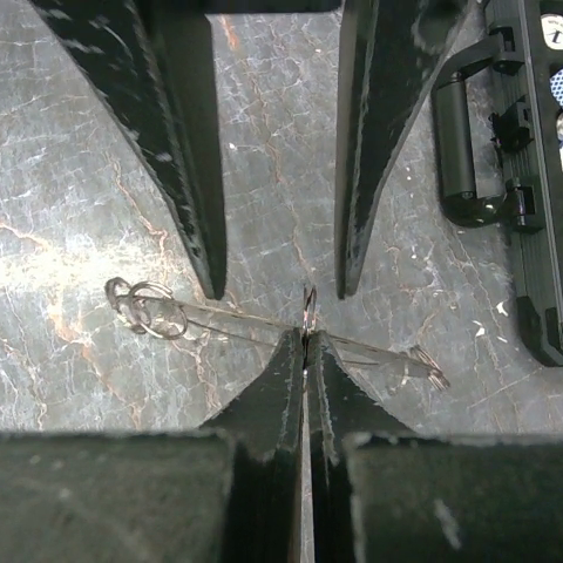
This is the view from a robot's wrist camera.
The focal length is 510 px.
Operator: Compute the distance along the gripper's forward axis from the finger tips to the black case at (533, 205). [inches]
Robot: 6.6
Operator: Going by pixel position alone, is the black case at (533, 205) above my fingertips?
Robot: yes
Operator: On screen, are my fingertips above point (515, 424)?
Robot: yes
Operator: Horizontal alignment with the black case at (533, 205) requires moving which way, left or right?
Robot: right
